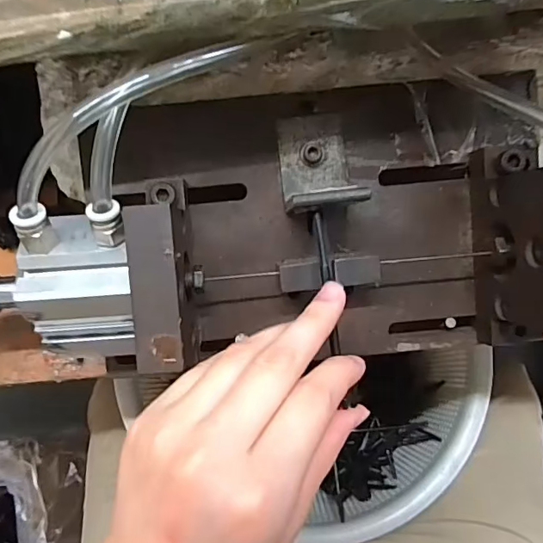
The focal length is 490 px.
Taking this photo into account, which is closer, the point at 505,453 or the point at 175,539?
the point at 175,539

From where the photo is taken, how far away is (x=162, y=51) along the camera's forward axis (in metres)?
0.20

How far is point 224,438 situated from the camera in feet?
0.51

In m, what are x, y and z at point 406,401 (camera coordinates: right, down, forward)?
(0.149, 0.147, 0.550)

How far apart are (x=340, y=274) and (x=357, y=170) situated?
6.4 cm

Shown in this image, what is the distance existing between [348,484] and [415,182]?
1.061 feet

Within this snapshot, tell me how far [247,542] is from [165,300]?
96 millimetres

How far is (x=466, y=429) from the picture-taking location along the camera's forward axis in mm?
464

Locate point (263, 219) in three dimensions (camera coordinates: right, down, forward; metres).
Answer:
(-0.005, -0.028, 0.269)

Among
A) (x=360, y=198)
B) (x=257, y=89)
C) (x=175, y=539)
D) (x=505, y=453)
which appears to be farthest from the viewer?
(x=505, y=453)

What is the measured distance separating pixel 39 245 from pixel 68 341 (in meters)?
0.05

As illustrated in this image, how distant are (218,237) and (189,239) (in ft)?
0.05

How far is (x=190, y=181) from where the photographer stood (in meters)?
0.27

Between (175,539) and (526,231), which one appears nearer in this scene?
(175,539)

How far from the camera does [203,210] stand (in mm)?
267

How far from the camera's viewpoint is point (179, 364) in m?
0.20

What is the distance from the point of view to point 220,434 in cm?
15.7

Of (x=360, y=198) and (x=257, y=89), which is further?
(x=257, y=89)

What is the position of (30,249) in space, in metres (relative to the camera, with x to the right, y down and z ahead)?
(-0.105, -0.009, 0.207)

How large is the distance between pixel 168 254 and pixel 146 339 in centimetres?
3.7

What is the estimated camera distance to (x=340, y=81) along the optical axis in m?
0.28

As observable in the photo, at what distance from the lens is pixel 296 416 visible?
0.551 ft

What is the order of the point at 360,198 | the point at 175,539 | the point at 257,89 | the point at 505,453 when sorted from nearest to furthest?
the point at 175,539 < the point at 360,198 < the point at 257,89 < the point at 505,453
